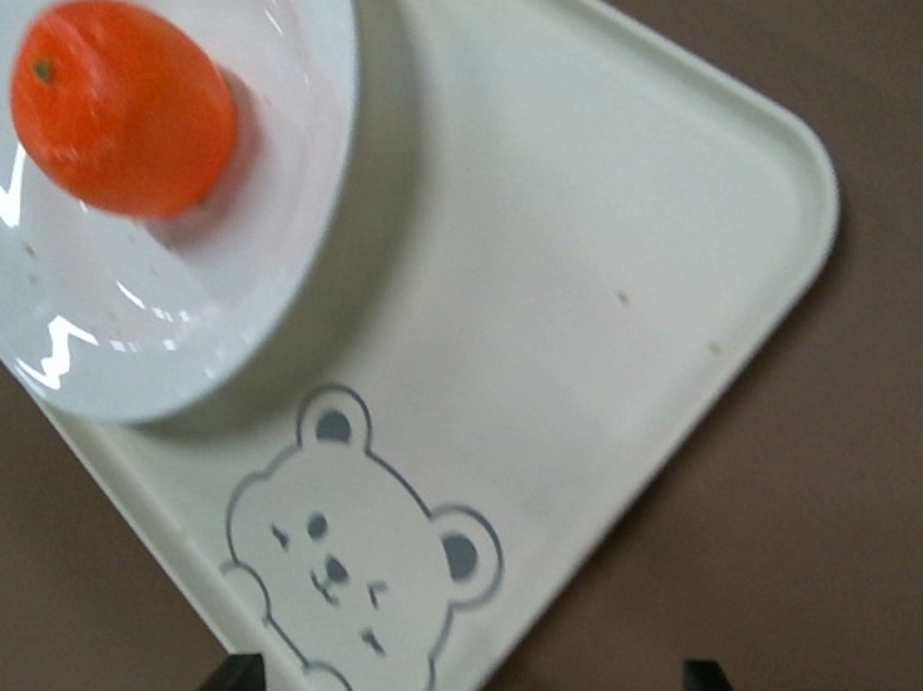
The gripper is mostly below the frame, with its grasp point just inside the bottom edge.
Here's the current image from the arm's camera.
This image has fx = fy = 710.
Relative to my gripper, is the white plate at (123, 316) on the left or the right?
left
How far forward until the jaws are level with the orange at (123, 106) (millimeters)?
94 mm
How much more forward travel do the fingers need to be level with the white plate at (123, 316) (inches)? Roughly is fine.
6 in
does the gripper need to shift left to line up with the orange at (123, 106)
yes
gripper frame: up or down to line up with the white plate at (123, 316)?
up
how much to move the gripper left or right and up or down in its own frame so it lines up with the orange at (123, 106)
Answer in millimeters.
left: 125 mm, up: 156 mm
